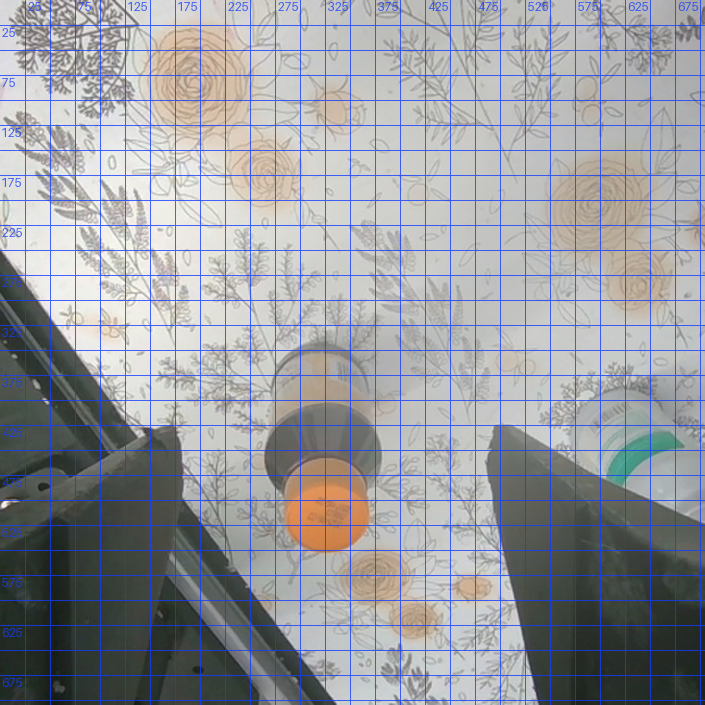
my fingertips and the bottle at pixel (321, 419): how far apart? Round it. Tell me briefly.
The Euclidean distance from the gripper fingertips to the bottle at pixel (321, 419) is 8 centimetres.
